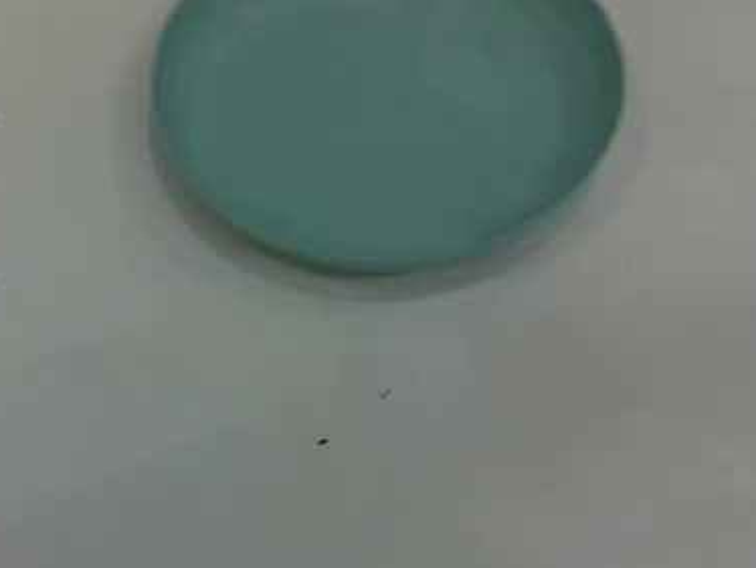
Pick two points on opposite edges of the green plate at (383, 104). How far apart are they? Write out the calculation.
True span ≈ 19.4 cm
Edge pixels: (154, 103), (621, 103)
Apparent span = 621 − 154 = 467 px
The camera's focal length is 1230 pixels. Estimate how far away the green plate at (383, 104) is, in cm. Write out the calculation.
Distance = focal length × true span ÷ apparent span = 1230 × 19.4 ÷ 467 = 51.1 cm
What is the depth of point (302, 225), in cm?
50.8
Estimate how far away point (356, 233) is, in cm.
50.6
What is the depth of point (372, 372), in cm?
48.2
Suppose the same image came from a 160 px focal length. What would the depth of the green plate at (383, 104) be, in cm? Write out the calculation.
Distance = focal length × true span ÷ apparent span = 160 × 19.4 ÷ 467 = 6.6 cm
